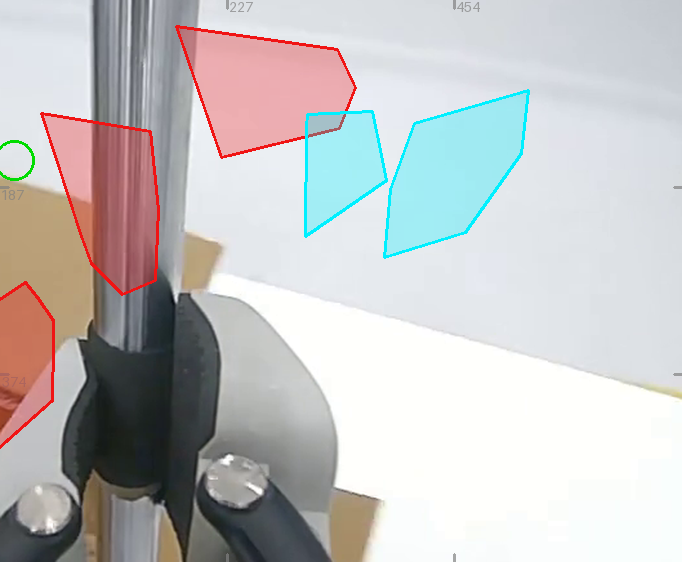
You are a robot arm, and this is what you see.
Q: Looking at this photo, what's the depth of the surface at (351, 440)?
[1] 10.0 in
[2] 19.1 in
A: [2] 19.1 in
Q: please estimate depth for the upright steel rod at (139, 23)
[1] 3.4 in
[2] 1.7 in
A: [1] 3.4 in
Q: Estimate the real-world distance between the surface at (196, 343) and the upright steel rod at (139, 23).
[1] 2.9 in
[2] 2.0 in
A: [2] 2.0 in
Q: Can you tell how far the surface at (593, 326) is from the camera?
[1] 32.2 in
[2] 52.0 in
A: [2] 52.0 in
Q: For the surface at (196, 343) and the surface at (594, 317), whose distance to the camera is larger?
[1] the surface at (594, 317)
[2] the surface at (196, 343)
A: [1] the surface at (594, 317)
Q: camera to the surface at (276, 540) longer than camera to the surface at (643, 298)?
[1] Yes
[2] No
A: [2] No
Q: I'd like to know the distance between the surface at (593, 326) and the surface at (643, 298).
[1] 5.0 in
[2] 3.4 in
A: [1] 5.0 in
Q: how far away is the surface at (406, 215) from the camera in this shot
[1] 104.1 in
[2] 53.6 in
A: [2] 53.6 in
